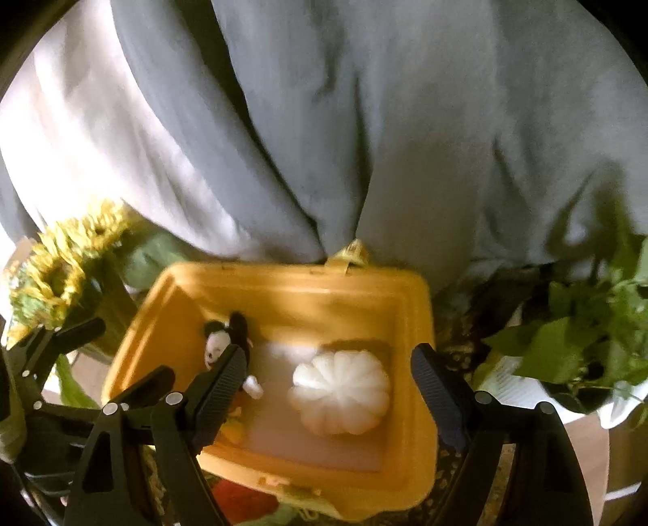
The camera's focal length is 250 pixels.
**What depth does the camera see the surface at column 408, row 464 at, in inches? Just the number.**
4.7

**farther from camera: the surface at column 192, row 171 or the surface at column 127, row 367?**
surface at column 192, row 171

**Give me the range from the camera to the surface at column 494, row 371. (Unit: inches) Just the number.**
6.1

